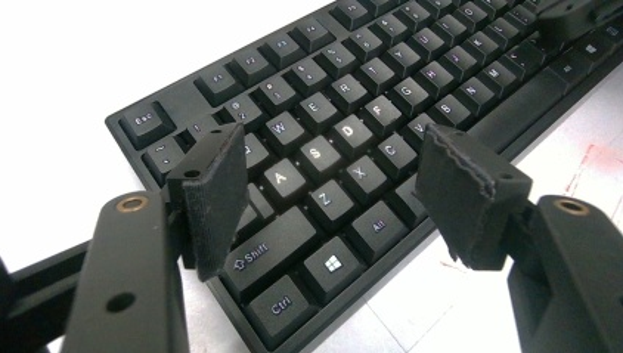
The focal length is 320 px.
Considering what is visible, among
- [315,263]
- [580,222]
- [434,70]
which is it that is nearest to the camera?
[580,222]

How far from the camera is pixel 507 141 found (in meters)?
0.15

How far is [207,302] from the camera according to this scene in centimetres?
12.7

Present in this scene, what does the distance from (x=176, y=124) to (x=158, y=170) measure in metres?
0.03

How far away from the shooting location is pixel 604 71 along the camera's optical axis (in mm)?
176

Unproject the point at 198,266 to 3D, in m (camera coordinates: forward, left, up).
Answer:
(0.083, 0.029, -0.023)

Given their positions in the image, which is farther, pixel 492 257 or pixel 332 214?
pixel 332 214

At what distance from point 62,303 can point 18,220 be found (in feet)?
0.34

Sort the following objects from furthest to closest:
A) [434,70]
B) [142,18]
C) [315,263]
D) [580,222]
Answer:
[142,18], [434,70], [315,263], [580,222]

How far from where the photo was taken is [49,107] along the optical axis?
0.530ft

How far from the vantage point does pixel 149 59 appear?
0.587 feet

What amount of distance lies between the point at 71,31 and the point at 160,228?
18.4 centimetres

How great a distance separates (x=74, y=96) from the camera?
16.5 centimetres

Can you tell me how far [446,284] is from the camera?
0.446 feet

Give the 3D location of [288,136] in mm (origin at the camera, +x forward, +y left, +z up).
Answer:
(139, 10, 17)

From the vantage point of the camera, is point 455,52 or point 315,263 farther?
point 455,52

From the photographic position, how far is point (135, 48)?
182mm

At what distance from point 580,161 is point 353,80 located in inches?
5.03

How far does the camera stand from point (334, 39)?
0.560ft

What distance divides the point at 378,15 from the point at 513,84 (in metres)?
0.08

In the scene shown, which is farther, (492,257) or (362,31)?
(362,31)

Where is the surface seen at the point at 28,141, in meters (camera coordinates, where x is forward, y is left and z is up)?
(0.152, 0.135, 0.017)

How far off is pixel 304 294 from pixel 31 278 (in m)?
0.08
